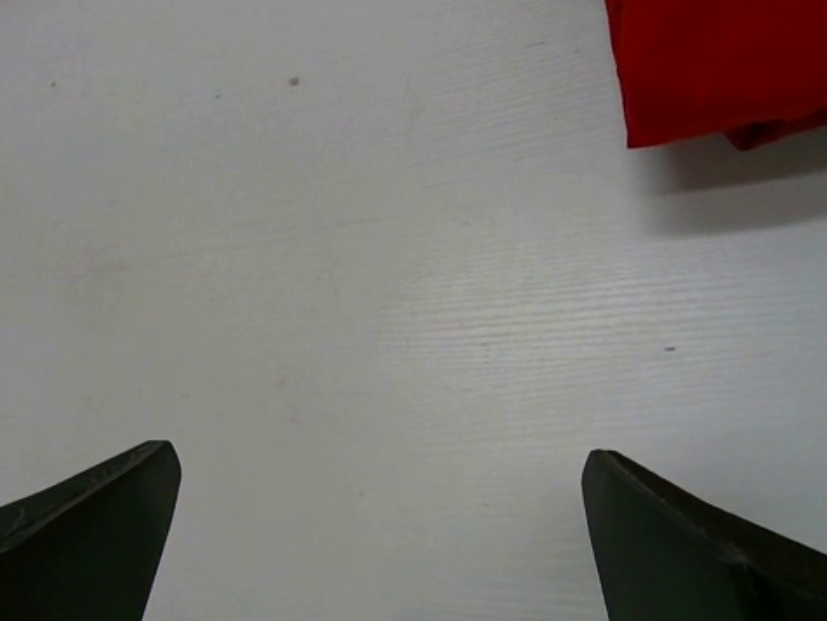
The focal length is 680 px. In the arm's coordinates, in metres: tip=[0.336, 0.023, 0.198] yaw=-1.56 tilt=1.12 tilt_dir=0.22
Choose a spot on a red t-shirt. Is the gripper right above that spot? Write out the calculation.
Red t-shirt: at (772, 42)
Going straight down, the gripper lands at: (550, 498)
Offset right in the picture ~ 0.099 m
Offset up in the picture ~ 0.145 m
Picture right, in the arm's axes = (cos(yaw), sin(yaw)) = (cos(-1.56), sin(-1.56)) = (0.011, -1.000)
Picture up, in the arm's axes = (-sin(yaw), cos(yaw)) = (1.000, 0.011)
Move = offset right * picture right + offset up * picture up = 0.099 * (0.011, -1.000) + 0.145 * (1.000, 0.011) = (0.146, -0.097) m
New position = tip + move = (0.336, 0.023) + (0.146, -0.097) = (0.482, -0.074) m
Distance to move = sqrt(0.146**2 + (-0.097)**2) = 0.175 m
Lined up (within 0.02 m)? 0.175 >= 0.02, so no
